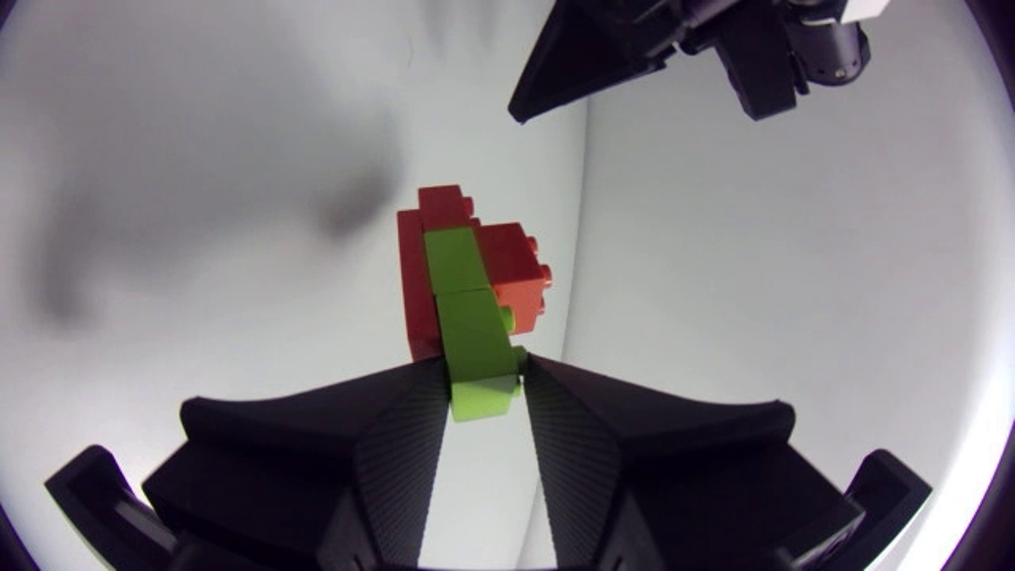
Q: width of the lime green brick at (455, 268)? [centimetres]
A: 2.0
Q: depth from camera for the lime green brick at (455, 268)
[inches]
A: 5.0
